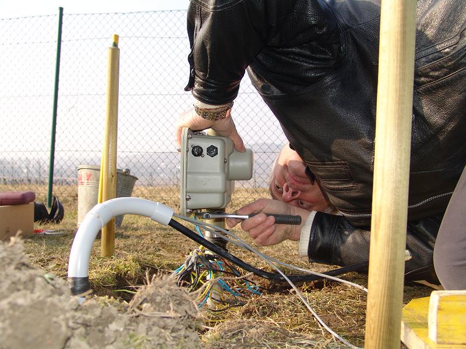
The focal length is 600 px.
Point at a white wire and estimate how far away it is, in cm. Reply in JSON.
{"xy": [265, 256], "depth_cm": 111.1}
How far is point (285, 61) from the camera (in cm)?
107.8
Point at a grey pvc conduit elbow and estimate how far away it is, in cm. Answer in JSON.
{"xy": [97, 224], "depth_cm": 92.0}
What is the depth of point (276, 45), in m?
1.053
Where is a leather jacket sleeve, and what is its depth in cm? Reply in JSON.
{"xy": [357, 240], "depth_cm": 124.6}
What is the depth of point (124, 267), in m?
1.302
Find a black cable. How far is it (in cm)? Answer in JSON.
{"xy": [256, 269], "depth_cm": 110.9}
